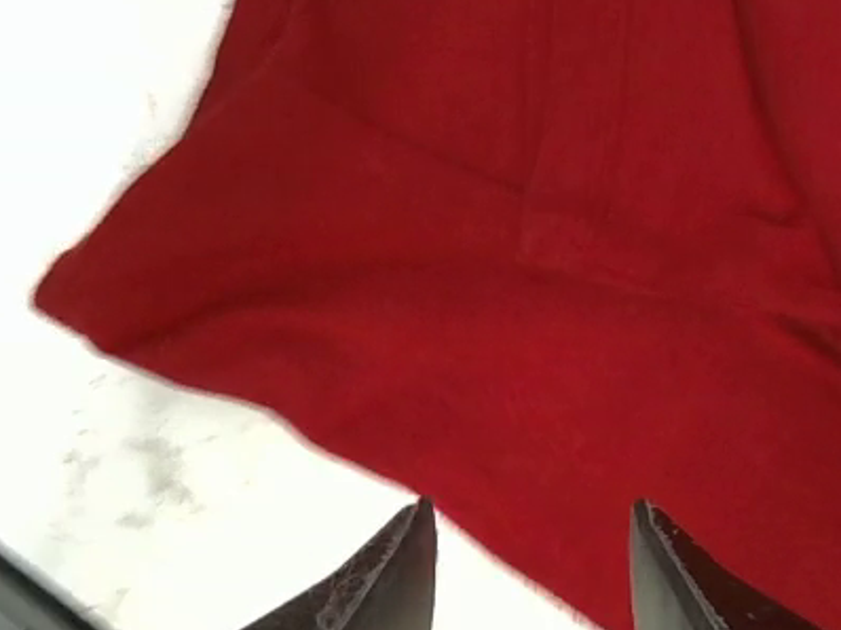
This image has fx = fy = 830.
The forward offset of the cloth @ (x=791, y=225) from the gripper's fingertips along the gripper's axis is 12.1 cm.
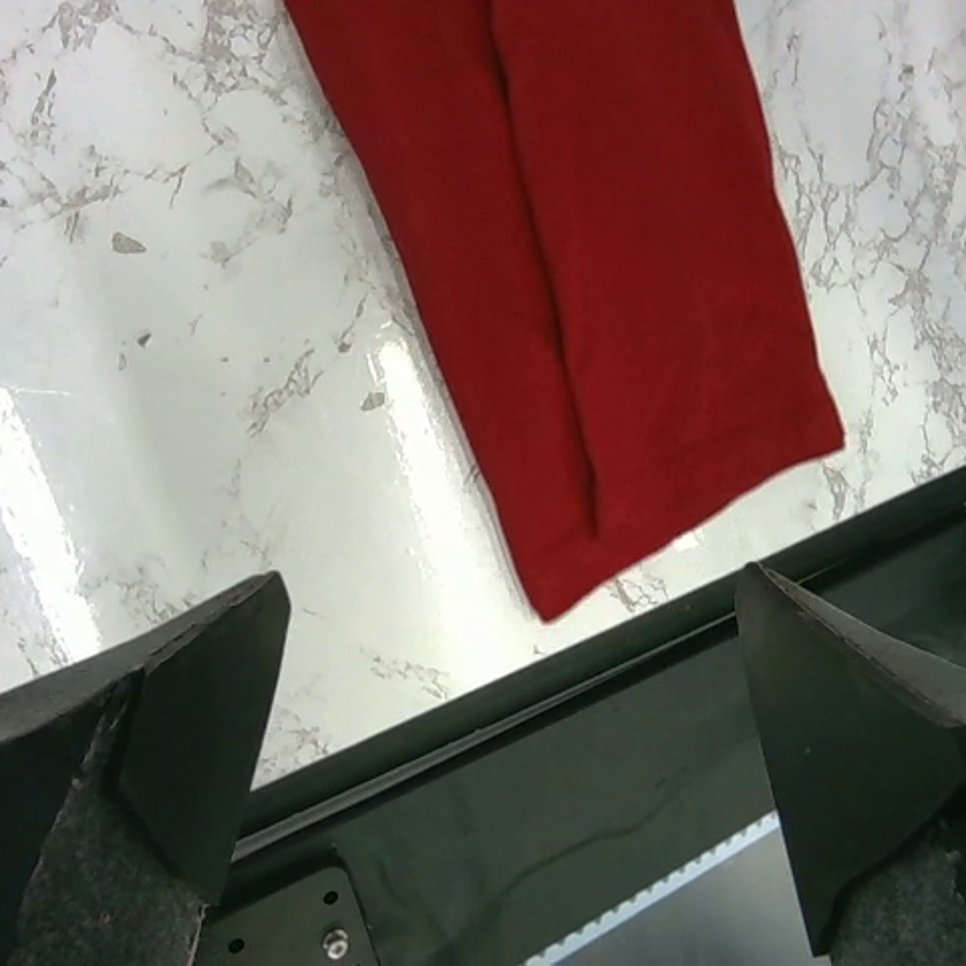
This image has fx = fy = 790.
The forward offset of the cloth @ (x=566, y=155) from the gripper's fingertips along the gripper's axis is 23.0 cm.
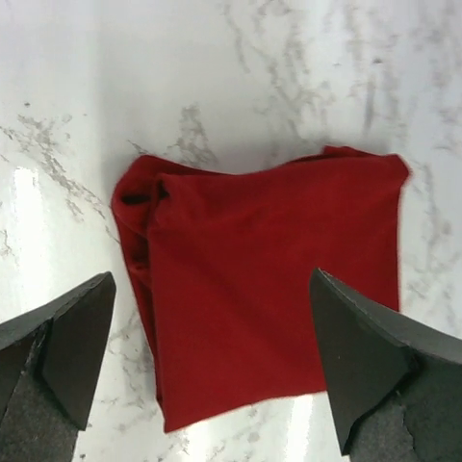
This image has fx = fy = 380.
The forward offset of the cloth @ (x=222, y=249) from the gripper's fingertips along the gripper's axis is 9.2 cm.
